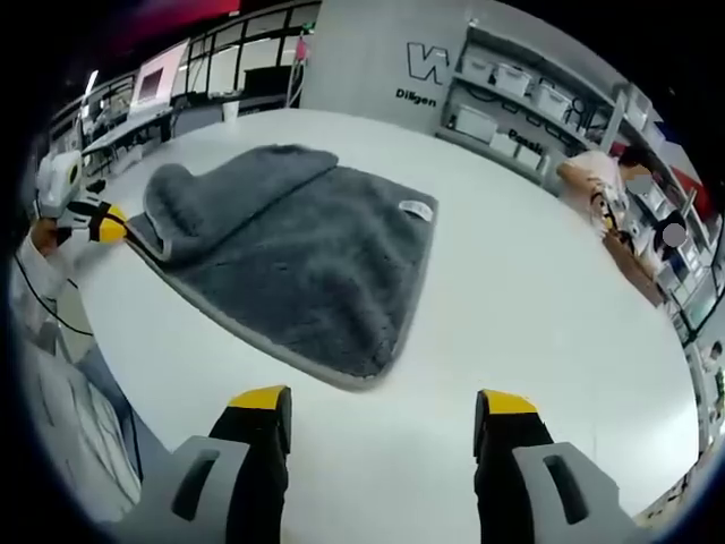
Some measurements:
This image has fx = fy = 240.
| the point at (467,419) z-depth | 0.130 metres |
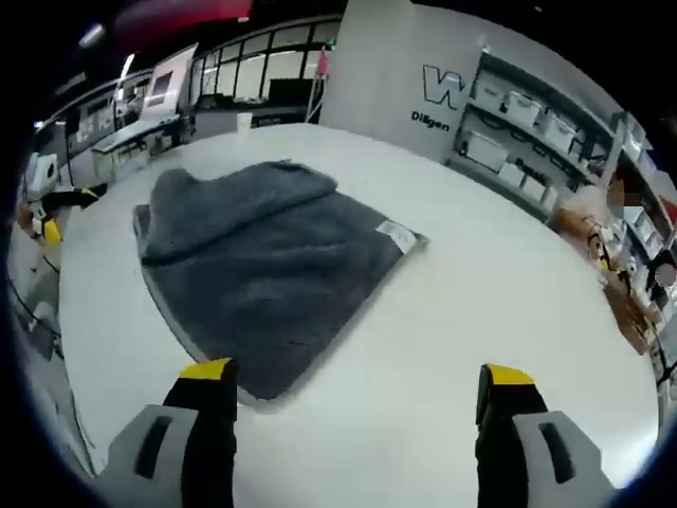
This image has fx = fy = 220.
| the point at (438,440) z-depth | 0.134 metres |
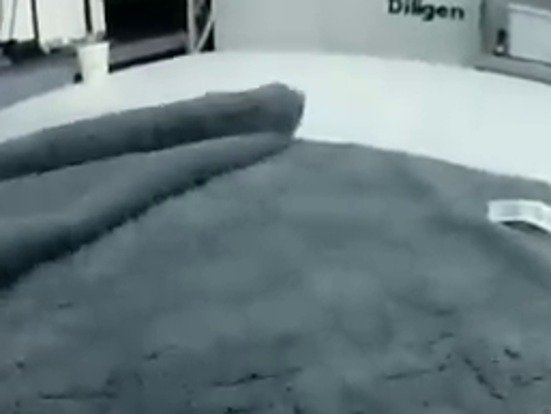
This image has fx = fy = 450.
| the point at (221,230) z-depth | 0.245 metres |
